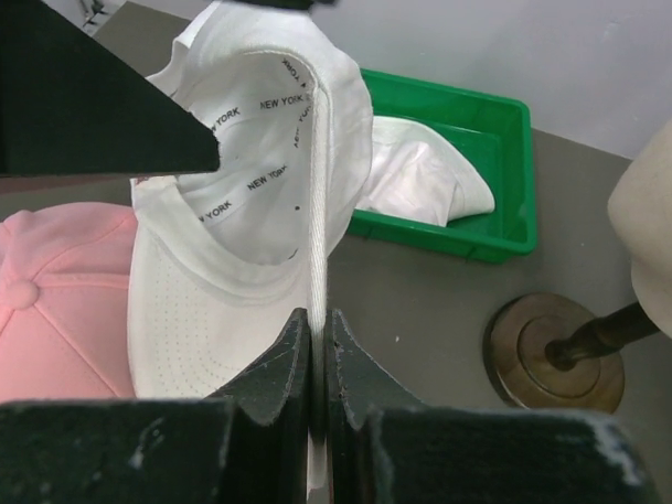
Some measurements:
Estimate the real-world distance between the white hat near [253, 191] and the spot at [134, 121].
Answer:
It comes to 11.1 cm.
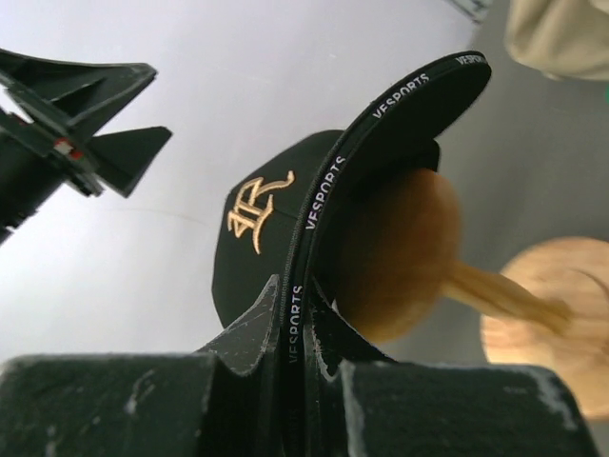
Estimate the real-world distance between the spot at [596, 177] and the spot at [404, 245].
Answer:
It comes to 27.7 cm.
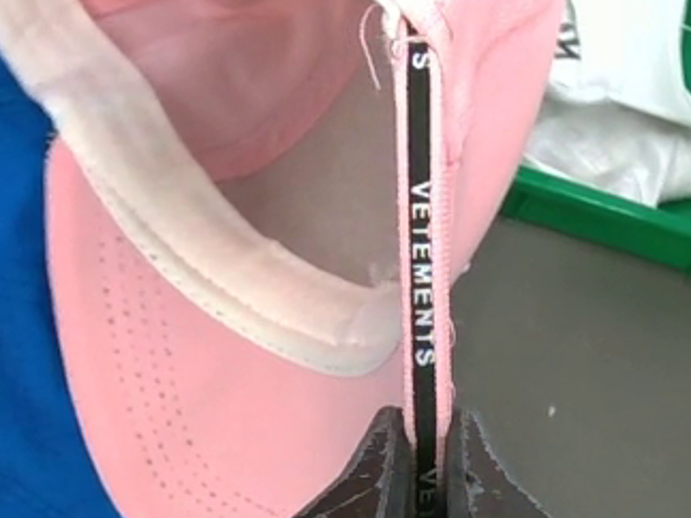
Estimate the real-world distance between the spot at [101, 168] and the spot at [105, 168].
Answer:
It comes to 0.1 cm.
